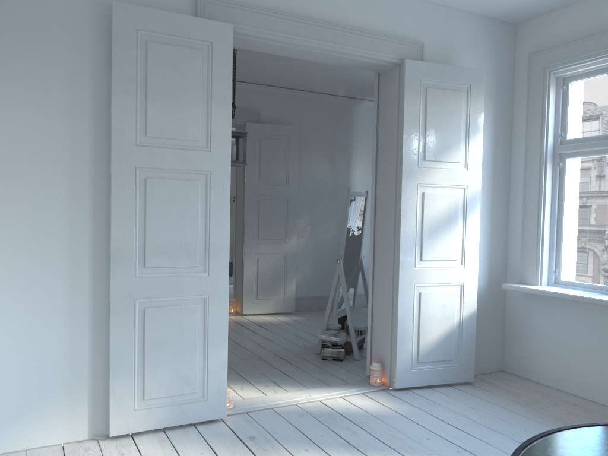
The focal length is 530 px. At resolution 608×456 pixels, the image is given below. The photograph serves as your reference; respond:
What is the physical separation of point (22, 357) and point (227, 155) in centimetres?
153

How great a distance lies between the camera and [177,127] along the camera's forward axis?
2.94 meters

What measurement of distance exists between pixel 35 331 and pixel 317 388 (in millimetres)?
1910

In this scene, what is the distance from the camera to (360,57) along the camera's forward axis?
3.58m

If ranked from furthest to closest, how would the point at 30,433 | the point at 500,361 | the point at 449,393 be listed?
the point at 500,361 > the point at 449,393 > the point at 30,433

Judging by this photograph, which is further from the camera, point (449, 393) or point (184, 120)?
point (449, 393)

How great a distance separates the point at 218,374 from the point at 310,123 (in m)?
4.39

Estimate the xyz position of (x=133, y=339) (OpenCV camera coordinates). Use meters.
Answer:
(-0.94, 0.56, 2.89)

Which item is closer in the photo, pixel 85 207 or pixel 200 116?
pixel 85 207

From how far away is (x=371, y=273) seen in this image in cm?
404

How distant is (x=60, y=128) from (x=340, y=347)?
283cm

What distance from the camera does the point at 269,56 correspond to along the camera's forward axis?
5.24 m

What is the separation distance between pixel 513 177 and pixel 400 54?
4.62ft

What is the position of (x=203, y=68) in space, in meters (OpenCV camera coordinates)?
(-0.57, -0.97, 3.00)

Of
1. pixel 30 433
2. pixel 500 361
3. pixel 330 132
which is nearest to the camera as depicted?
pixel 30 433

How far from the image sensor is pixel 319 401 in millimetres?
3532

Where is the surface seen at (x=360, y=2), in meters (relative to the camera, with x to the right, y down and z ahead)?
(0.38, -1.59, 3.54)

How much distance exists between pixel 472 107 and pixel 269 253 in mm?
3333

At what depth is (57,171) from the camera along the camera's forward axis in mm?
2741

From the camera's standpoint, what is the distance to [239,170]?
6.54 meters

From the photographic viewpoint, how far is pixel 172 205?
9.68 feet

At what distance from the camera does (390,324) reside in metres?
3.82

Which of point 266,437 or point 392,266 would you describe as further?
point 392,266
